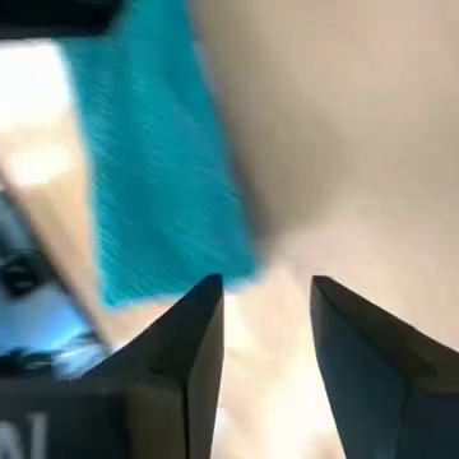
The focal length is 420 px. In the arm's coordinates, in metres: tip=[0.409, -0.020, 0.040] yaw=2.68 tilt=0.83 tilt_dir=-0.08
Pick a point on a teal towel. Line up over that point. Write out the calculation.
Teal towel: pixel (174, 237)
Where the gripper would land: (370, 226)
Offset right in the image ≈ -0.060 m
Offset up in the image ≈ -0.019 m
Image right, in the arm's axes = (cos(yaw), sin(yaw)) = (cos(2.68), sin(2.68)) = (-0.895, 0.445)
Image up, in the arm's axes = (-sin(yaw), cos(yaw)) = (-0.445, -0.895)
Move = offset right × image right + offset up × image up = -0.060 × (-0.895, 0.445) + (-0.019) × (-0.445, -0.895) = (0.062, -0.010) m
Goal = tip + move = (0.409, -0.020) + (0.062, -0.010) = (0.471, -0.030) m
Distance to move = √(0.062² + (-0.010)²) = 0.063 m
Lined up already (within 0.02 m)? 0.063 ≥ 0.02, so no
